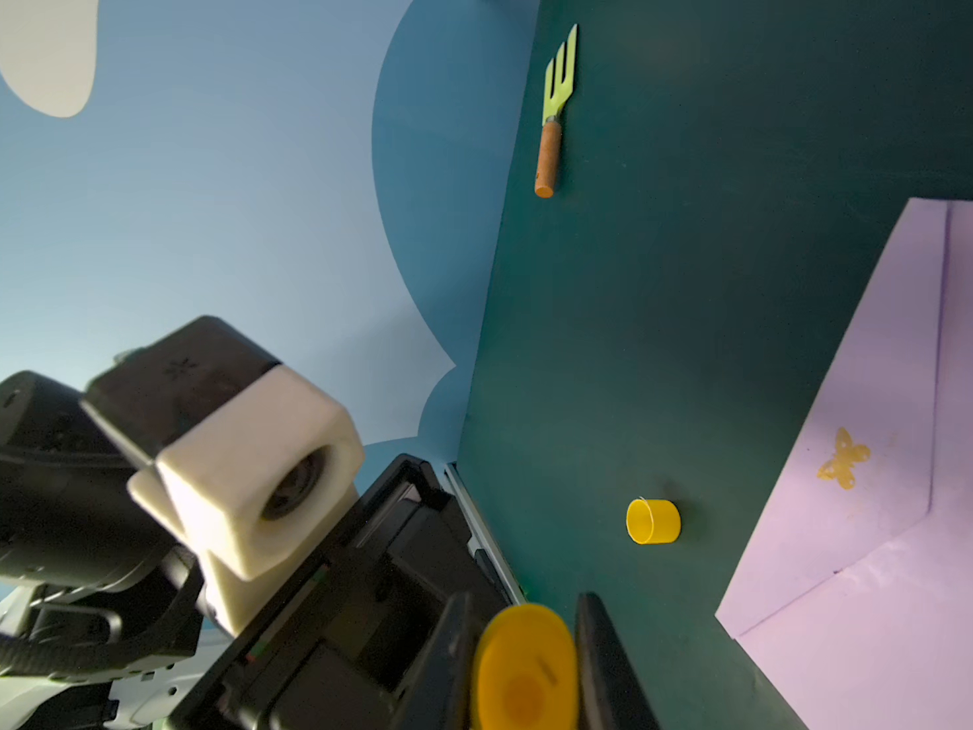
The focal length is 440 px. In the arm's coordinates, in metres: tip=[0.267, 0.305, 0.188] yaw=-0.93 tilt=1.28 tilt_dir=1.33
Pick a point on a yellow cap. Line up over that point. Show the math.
Yellow cap: pixel (525, 701)
Spot straight below the gripper: (957, 600)
Error right in the picture ≈ 0.015 m, after correcting for the viewing angle (in raw pixels, the point is left of the landing spot)
Error up in the picture ≈ -0.009 m
Picture right, in the arm's axes = (cos(yaw), sin(yaw)) = (cos(-0.93), sin(-0.93)) = (0.598, -0.802)
Picture up, in the arm's axes = (-sin(yaw), cos(yaw)) = (0.802, 0.598)
Move = error right × picture right + error up × picture up = 0.015 × (0.598, -0.802) + (-0.009) × (0.802, 0.598) = (0.002, -0.017) m
Goal = tip + move = (0.267, 0.305) + (0.002, -0.017) = (0.269, 0.288) m
Length of the move = √(0.002² + (-0.017)²) = 0.017 m
Lined up to begin with (within 0.02 m)? 0.017 < 0.02, so yes
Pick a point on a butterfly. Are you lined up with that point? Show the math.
Butterfly: pixel (851, 453)
Spot straight below the gripper: (957, 600)
Error right in the picture ≈ -0.022 m
Error up in the picture ≈ 0.055 m
Picture right, in the arm's axes = (cos(yaw), sin(yaw)) = (cos(-0.93), sin(-0.93)) = (0.598, -0.802)
Picture up, in the arm's axes = (-sin(yaw), cos(yaw)) = (0.802, 0.598)
Move = error right × picture right + error up × picture up = -0.022 × (0.598, -0.802) + 0.055 × (0.802, 0.598) = (0.031, 0.051) m
Goal = tip + move = (0.267, 0.305) + (0.031, 0.051) = (0.298, 0.356) m
Length of the move = √(0.031² + 0.051²) = 0.060 m
Lined up (within 0.02 m)? 0.060 ≥ 0.02, so no
